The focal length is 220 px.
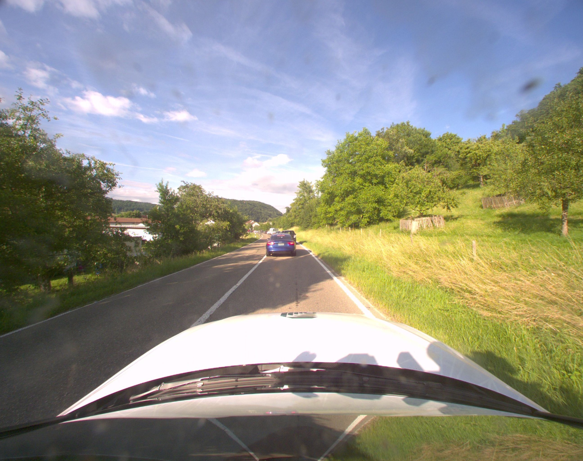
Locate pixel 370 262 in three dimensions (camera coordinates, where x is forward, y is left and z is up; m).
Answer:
(8.78, -3.00, -1.31)

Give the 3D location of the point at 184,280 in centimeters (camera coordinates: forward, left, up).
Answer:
(696, 355, -160)

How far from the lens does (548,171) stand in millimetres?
7876

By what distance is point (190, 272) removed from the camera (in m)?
8.38

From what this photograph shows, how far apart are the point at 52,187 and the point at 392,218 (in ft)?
82.9

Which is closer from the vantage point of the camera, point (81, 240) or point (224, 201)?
point (81, 240)

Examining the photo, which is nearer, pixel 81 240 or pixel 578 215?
pixel 81 240

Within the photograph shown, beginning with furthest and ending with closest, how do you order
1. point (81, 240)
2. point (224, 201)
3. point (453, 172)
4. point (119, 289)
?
point (453, 172) > point (224, 201) > point (81, 240) > point (119, 289)

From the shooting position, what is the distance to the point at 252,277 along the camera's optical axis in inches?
286

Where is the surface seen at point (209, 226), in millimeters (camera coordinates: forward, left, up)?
(21806, 8645, 309)

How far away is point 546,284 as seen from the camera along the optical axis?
13.6 feet

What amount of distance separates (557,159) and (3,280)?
1708 centimetres

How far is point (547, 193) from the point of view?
9.67 metres

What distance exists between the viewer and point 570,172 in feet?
27.6

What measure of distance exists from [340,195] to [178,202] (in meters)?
16.8

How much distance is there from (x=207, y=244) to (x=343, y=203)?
554 inches

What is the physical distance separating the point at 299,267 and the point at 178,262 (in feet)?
17.5

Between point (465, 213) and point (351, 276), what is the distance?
17940 mm

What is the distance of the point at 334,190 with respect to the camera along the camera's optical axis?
953 inches

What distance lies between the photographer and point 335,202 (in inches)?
1041

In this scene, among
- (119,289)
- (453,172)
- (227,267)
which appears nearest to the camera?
(119,289)

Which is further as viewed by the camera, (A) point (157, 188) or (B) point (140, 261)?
(A) point (157, 188)

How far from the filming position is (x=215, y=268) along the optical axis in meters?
9.05
